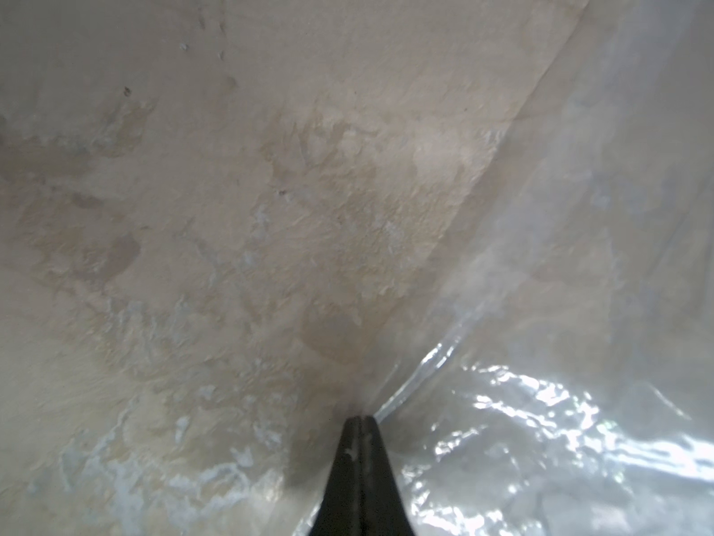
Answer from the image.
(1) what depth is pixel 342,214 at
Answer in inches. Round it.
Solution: 4 inches
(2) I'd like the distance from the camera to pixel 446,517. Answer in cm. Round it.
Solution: 10 centimeters
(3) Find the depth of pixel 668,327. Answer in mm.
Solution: 92 millimeters
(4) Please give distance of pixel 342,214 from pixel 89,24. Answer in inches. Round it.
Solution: 4 inches
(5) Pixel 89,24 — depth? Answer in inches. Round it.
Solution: 4 inches
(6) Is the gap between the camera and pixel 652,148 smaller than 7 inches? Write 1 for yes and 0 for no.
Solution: 1
